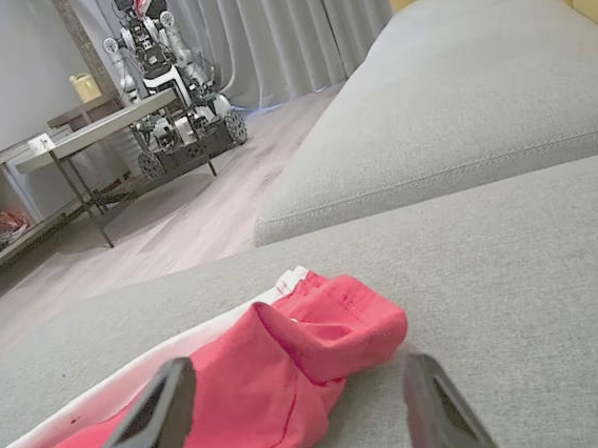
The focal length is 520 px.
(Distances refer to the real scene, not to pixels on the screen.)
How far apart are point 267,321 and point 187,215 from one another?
1.849 metres

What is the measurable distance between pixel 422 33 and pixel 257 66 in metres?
2.196

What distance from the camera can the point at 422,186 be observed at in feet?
2.123

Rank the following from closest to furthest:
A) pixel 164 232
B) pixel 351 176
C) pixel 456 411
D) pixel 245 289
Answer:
pixel 456 411 < pixel 245 289 < pixel 351 176 < pixel 164 232

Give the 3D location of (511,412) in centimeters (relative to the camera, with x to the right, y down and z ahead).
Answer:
(9.0, 8.0, 21.4)

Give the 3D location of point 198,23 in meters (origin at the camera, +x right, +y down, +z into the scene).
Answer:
(-0.631, -1.255, 3.404)

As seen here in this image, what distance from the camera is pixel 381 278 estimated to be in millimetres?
349

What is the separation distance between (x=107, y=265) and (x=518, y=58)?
5.127 feet

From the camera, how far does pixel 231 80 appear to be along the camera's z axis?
351.7 centimetres

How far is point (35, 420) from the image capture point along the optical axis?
0.375 metres

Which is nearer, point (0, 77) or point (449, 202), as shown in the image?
point (449, 202)

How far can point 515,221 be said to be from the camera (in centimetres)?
35.1

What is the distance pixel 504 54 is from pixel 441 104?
0.184 metres

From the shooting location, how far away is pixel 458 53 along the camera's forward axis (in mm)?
991

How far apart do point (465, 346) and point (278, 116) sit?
291.2 cm

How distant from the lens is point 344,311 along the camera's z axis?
0.279 m

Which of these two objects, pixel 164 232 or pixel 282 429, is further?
pixel 164 232

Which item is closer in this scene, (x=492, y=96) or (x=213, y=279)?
(x=213, y=279)

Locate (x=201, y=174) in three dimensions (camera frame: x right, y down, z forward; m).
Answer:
(-0.473, -0.241, 2.571)

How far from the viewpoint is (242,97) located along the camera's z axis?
11.657ft

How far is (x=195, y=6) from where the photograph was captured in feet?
11.032

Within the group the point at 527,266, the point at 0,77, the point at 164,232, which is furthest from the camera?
the point at 0,77

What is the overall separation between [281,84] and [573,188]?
322.7cm
